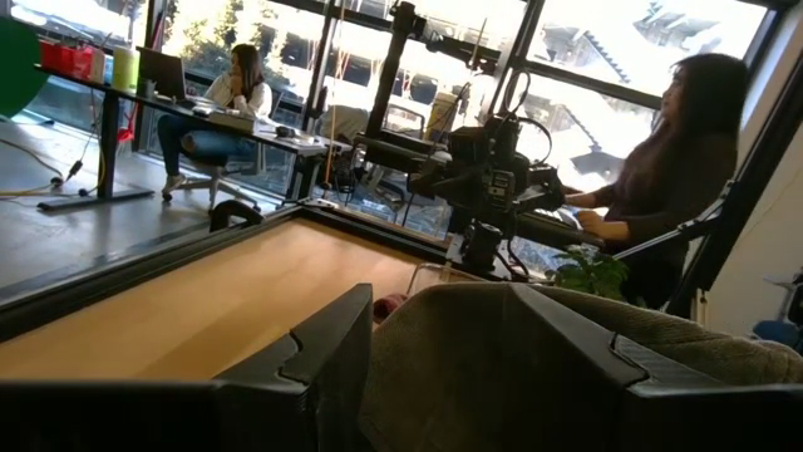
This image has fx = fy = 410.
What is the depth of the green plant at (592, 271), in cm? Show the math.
True span ≈ 9.9 cm
Edges: (562, 265), (625, 279)
Span in pixels = √((625 - 562)² + (279 - 265)²) = 65 px
Depth = focal length × true span / span in pixels = 410 × 9.9 / 65 = 62.4 cm
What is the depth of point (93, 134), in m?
3.503
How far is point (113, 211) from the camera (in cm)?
252.0
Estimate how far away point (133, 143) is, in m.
3.552
